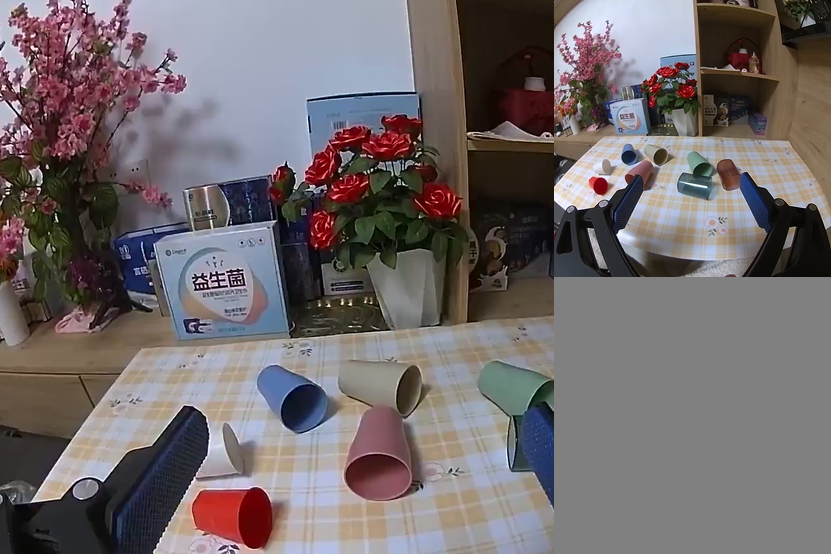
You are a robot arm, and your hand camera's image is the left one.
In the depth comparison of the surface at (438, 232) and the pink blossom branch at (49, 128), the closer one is the surface at (438, 232).
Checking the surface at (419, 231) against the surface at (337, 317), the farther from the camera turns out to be the surface at (337, 317).
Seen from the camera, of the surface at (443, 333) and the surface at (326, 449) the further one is the surface at (443, 333).
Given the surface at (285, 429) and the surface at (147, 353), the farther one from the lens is the surface at (147, 353).
